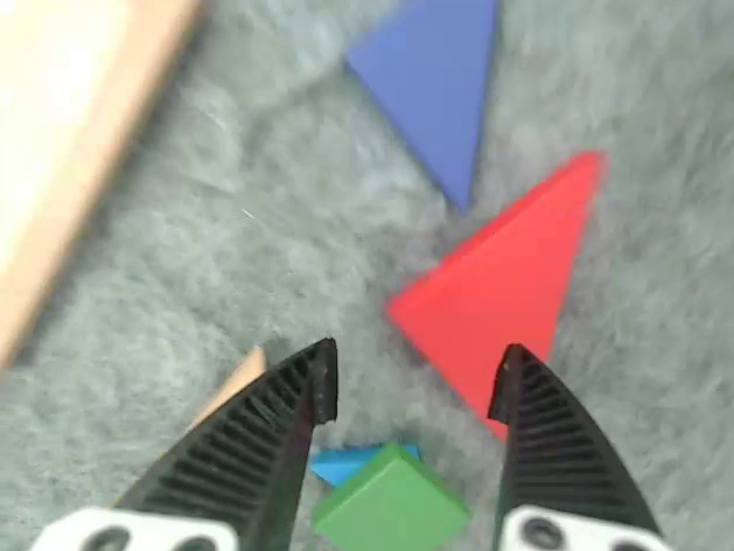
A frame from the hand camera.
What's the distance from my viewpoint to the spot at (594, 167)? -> About 134 millimetres from the camera.
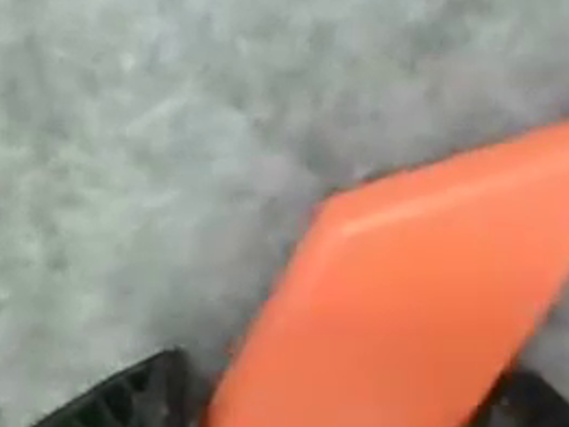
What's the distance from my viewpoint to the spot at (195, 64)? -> About 102 millimetres from the camera.
